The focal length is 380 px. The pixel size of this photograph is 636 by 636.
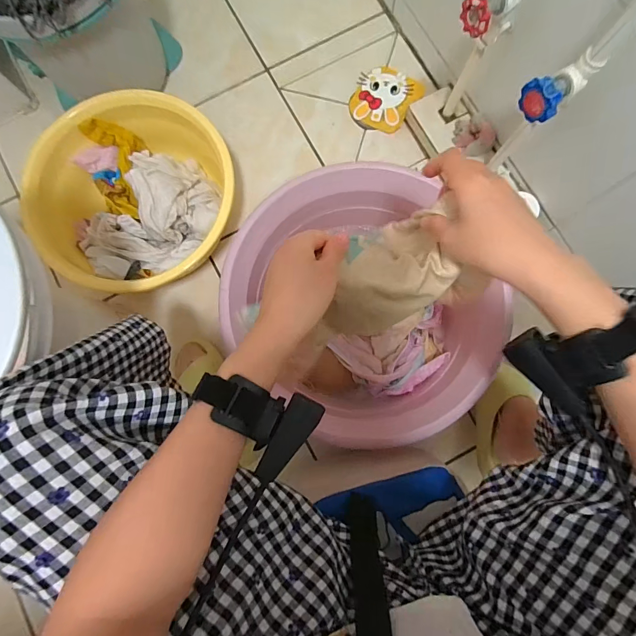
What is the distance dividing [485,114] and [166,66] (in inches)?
26.79

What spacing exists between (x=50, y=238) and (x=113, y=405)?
21.83 inches

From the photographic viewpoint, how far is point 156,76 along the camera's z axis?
811 mm

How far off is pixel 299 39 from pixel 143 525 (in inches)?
40.15

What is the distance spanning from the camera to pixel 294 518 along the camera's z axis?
0.370 metres

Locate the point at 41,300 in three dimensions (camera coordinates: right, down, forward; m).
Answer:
(-0.270, -0.017, 0.368)

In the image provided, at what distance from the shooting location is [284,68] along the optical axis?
0.868 metres

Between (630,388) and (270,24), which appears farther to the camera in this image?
(270,24)

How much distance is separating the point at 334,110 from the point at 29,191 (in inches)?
24.52

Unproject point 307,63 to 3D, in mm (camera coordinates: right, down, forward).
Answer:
(-23, -576, 864)

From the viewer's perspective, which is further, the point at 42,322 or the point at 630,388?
the point at 42,322

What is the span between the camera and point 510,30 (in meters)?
0.613

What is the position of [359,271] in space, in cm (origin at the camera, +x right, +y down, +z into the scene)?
(3.9, -4.4, 35.7)

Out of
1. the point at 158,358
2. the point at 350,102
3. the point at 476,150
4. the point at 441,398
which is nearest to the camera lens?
the point at 158,358

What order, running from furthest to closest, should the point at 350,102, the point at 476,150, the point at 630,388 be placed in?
1. the point at 350,102
2. the point at 476,150
3. the point at 630,388

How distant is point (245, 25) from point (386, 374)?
0.876 m

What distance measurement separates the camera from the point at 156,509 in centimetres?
22.7

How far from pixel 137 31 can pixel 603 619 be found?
1.085 meters

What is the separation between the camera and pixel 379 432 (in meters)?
0.616

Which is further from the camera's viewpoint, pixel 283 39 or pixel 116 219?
pixel 283 39

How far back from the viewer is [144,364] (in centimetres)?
48.4

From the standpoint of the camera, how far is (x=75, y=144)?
73.0cm

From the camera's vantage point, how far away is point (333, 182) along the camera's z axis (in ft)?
2.147
